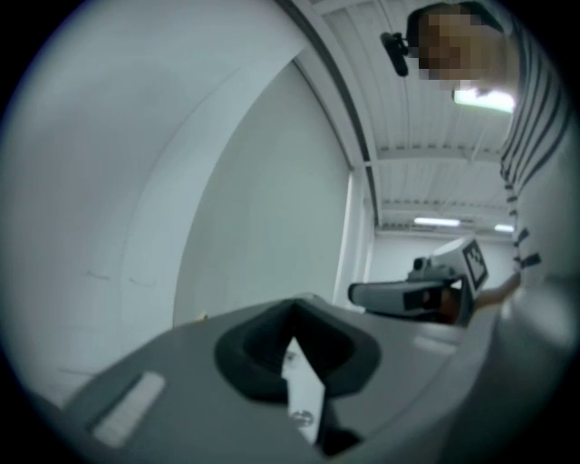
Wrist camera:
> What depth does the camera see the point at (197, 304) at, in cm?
about 32.9 centimeters
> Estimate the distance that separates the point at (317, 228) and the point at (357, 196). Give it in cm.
about 102.7 centimeters
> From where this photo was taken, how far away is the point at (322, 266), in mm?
about 1065 millimeters
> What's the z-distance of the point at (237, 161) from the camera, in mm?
about 426 millimeters
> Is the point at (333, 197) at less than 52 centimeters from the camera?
no
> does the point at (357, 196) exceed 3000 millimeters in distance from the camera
no
